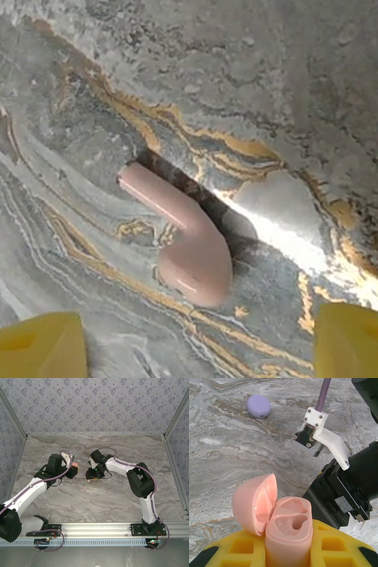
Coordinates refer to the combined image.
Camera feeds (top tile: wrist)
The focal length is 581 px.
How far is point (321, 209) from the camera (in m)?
0.106
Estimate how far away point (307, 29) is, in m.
0.099
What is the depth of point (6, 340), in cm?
7.9
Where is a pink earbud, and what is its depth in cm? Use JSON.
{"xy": [183, 240], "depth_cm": 12.0}
